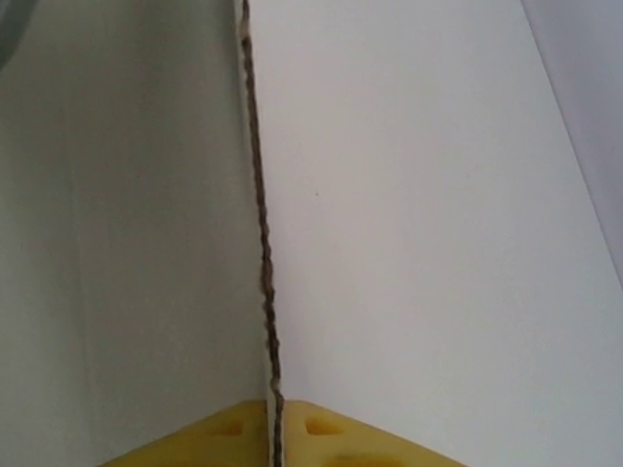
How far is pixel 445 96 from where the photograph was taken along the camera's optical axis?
0.356 metres

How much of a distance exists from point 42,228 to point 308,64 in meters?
0.161

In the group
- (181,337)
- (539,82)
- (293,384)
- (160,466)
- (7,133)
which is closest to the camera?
(160,466)

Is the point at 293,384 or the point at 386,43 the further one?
the point at 386,43

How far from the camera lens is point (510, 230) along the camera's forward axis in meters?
0.378

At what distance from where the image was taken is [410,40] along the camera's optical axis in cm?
34.3

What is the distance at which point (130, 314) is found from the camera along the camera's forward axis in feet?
0.605

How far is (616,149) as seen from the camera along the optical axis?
21.29 inches

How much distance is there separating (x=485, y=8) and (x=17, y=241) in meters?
0.383

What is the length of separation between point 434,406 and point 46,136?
22.9 centimetres

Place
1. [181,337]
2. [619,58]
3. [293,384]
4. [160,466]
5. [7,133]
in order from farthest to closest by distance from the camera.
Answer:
[619,58]
[293,384]
[181,337]
[7,133]
[160,466]

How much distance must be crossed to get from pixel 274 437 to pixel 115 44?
172 mm

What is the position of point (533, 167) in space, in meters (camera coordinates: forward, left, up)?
(0.419, -0.167, 0.050)

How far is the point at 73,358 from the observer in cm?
17.1

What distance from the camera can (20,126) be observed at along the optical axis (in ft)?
0.565

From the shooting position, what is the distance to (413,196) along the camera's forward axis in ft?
1.027

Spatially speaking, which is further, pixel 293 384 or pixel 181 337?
pixel 293 384

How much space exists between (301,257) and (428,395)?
106 mm

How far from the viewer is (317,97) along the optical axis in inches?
10.86

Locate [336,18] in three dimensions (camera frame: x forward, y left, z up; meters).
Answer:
(0.298, -0.013, 0.120)

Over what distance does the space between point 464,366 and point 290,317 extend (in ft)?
0.421

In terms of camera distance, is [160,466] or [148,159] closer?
[160,466]

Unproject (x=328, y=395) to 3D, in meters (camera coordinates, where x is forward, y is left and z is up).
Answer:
(0.244, -0.007, -0.072)
